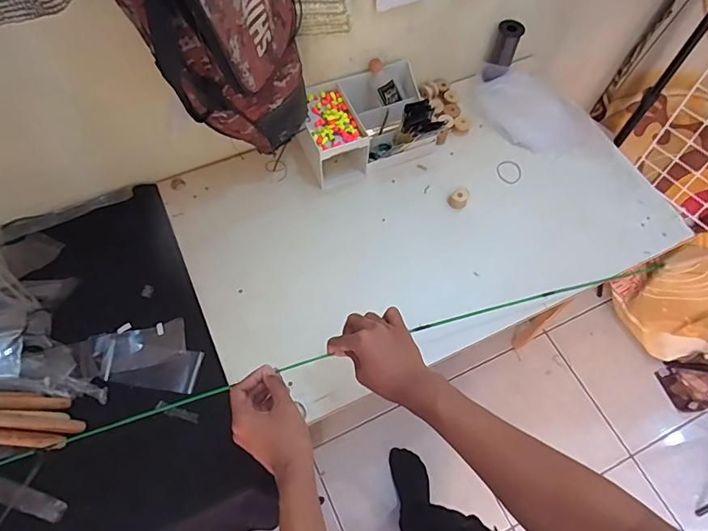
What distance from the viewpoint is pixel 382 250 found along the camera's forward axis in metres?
0.815

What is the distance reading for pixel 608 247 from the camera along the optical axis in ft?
2.704

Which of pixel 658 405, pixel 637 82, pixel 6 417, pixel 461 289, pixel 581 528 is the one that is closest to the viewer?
pixel 581 528

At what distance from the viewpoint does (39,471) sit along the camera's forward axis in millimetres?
602

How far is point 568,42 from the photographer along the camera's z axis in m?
1.047

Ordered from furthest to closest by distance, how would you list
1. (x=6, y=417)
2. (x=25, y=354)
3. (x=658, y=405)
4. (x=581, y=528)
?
1. (x=658, y=405)
2. (x=25, y=354)
3. (x=6, y=417)
4. (x=581, y=528)

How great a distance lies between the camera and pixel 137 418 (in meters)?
0.647

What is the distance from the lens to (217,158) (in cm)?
82.8

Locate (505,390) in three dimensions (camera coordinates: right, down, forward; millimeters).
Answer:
(445, 368, 1409)

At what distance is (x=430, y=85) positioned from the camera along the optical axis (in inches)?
36.98

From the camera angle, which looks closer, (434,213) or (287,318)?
(287,318)

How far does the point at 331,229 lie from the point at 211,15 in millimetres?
404

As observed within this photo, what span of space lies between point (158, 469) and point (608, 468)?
3.887 ft

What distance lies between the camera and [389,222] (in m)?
0.831

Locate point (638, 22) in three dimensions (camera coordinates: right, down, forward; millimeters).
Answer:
(630, -540, 1062)

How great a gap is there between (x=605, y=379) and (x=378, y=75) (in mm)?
1115

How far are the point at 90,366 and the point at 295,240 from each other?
0.355 m

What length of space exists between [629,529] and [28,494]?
25.52 inches

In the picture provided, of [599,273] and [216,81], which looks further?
[599,273]

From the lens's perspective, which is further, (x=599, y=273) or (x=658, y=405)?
(x=658, y=405)

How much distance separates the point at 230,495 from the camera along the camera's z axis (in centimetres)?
67.0

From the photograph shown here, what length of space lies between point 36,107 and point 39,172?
0.423 ft

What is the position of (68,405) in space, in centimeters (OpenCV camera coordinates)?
(-38.8, 18.9, 65.0)
